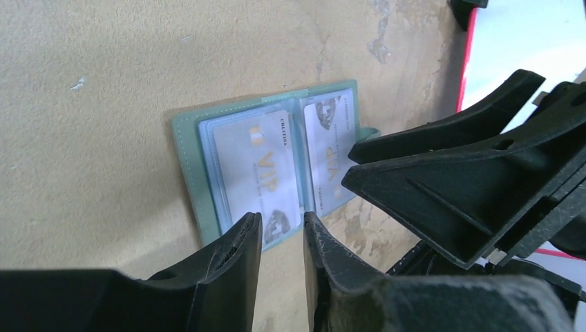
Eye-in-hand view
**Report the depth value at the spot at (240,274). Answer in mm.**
approximately 88 mm

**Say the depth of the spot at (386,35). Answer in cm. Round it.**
approximately 28 cm

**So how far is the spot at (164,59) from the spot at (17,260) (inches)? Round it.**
approximately 4 in

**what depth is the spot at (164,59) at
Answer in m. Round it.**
approximately 0.15 m

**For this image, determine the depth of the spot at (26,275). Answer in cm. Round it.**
approximately 3 cm

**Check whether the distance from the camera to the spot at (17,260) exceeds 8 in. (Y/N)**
N

